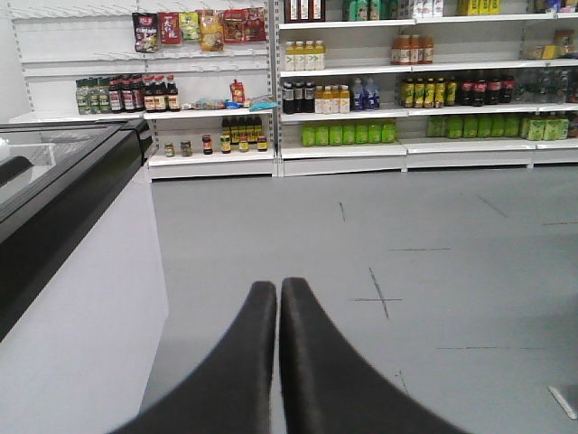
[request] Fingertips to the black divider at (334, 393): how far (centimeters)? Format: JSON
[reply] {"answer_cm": 5.3}
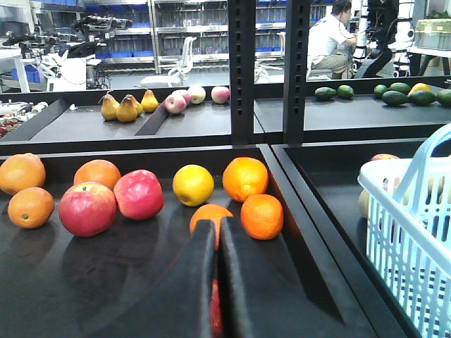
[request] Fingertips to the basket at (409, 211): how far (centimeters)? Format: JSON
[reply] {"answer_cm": 32.9}
